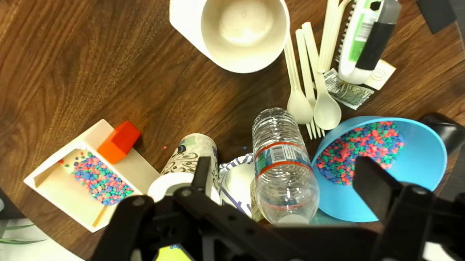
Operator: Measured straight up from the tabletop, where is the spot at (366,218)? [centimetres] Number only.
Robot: 5.9
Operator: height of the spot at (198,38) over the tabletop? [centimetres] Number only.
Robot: 10.8
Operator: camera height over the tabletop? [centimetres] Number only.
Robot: 35.5
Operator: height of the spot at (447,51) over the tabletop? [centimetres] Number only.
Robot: 0.0
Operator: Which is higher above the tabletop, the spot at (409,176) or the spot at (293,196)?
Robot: spot at (293,196)
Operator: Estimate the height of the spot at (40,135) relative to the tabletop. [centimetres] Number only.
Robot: 0.0
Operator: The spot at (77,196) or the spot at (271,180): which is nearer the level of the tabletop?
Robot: spot at (77,196)
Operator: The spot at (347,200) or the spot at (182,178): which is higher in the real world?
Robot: spot at (182,178)
